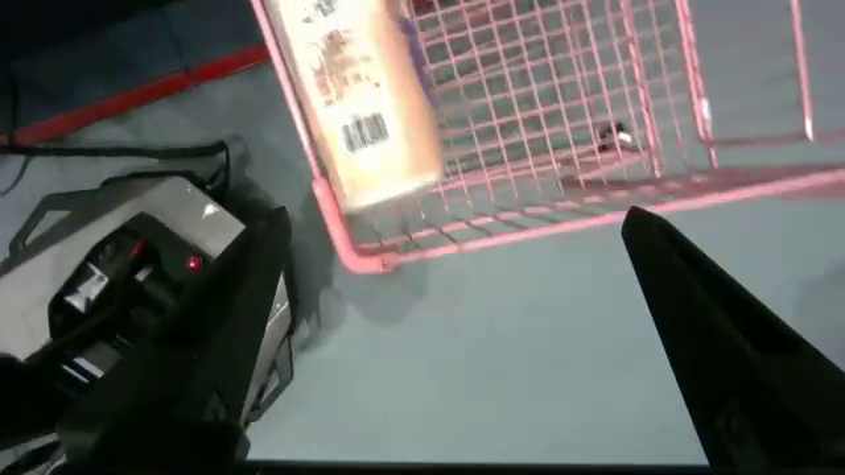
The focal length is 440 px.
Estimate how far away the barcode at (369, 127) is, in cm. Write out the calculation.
Actual span ~ 2.8 cm
Endpoints: (345, 137), (385, 122)
Apparent span = sqrt((385 - 345)**2 + (137 - 122)**2) = 43 px
Distance from the camera = focal length * actual span / apparent span = 440 * 2.8 / 43 = 28.7 cm
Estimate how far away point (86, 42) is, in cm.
89.4
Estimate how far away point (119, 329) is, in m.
0.81
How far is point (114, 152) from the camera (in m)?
0.93
